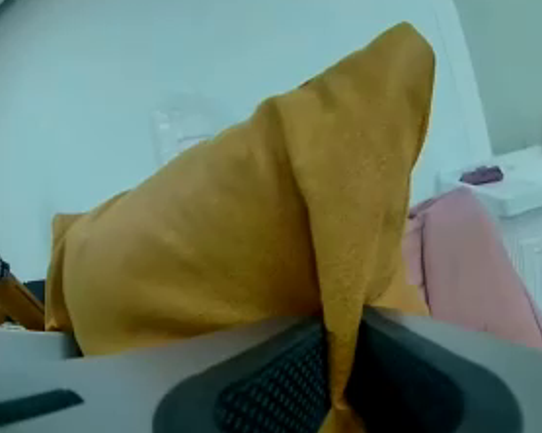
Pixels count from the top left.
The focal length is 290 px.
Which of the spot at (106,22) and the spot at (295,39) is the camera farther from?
the spot at (106,22)

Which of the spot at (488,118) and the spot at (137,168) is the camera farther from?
the spot at (137,168)

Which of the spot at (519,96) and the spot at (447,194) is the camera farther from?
the spot at (519,96)

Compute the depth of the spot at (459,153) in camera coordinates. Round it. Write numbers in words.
one hundred centimetres

